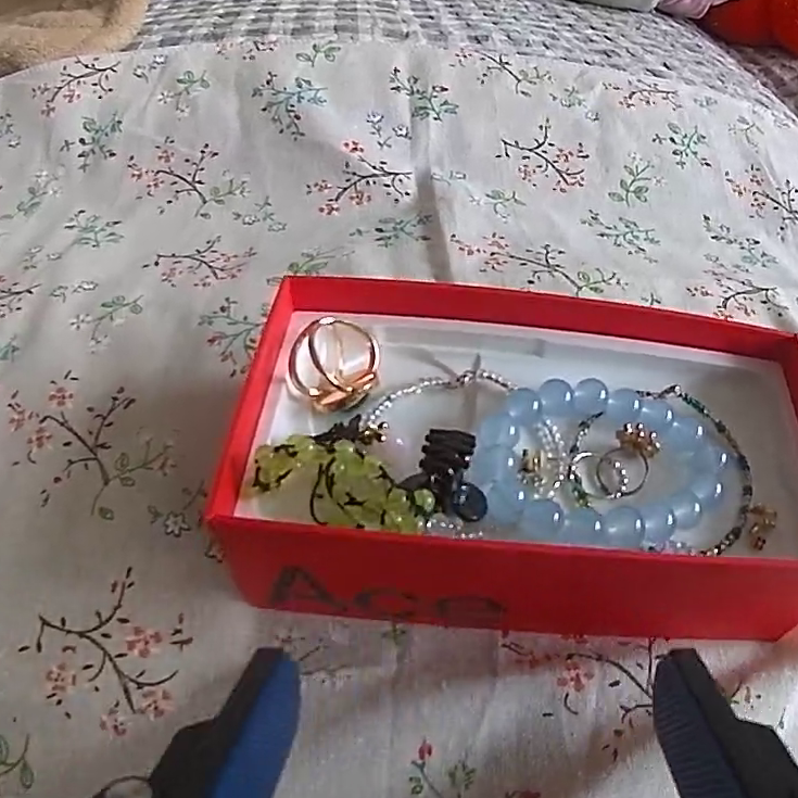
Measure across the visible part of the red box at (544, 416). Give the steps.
Real size ≈ 10.7 cm
Endpoints: (527, 630), (555, 295)
Size in the image = √((555 - 527)² + (630 - 295)²) = 336 px
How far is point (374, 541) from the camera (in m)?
0.159
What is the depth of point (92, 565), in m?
0.197
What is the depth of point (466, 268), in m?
0.292
